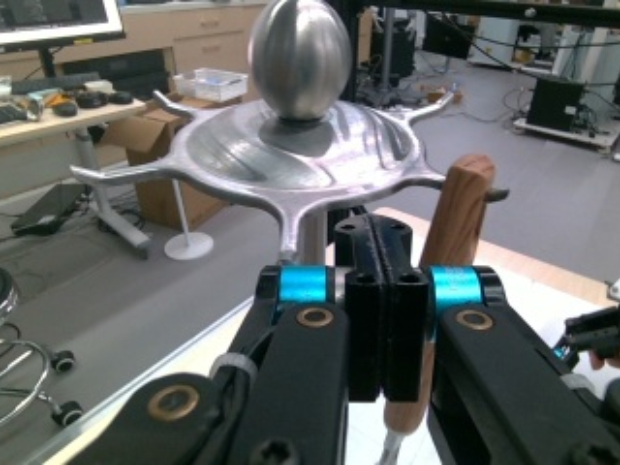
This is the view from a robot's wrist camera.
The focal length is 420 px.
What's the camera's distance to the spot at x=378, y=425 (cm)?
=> 47.2 cm
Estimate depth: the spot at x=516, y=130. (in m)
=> 3.171 m
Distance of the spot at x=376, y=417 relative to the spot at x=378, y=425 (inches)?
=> 0.4 in
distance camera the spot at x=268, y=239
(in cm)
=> 191.3 cm
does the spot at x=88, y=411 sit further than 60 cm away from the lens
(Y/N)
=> Y
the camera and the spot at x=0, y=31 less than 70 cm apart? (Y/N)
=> N
